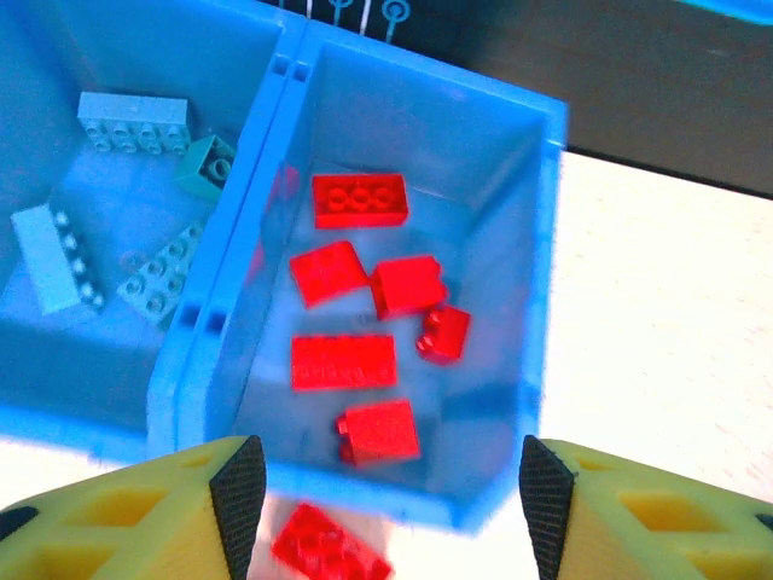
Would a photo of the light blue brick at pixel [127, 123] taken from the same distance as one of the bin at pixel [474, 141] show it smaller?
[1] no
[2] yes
[2]
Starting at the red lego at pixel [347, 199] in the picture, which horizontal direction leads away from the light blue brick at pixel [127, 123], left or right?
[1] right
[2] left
[1]
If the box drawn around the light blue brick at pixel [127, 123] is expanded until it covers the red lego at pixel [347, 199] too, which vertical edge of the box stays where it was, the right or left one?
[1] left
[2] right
[1]
